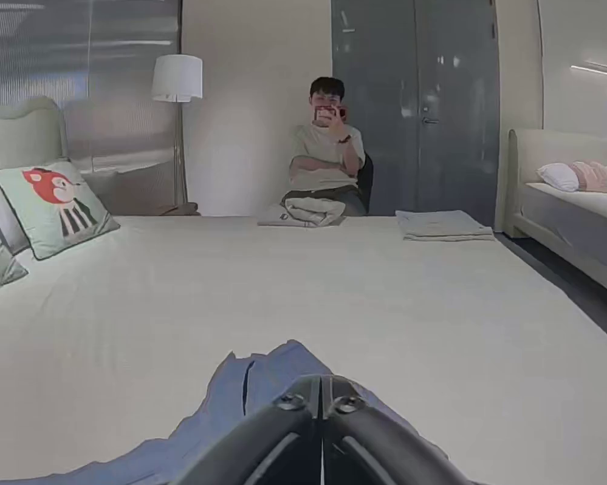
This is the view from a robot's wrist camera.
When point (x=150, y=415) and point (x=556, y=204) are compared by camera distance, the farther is point (x=556, y=204).
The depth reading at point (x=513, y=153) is 248.3 cm.
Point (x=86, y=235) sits 113.6 cm from the camera.
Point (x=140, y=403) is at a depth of 39.3 cm.
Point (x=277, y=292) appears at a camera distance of 72.0 cm.
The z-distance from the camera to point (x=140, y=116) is 228.3 cm.
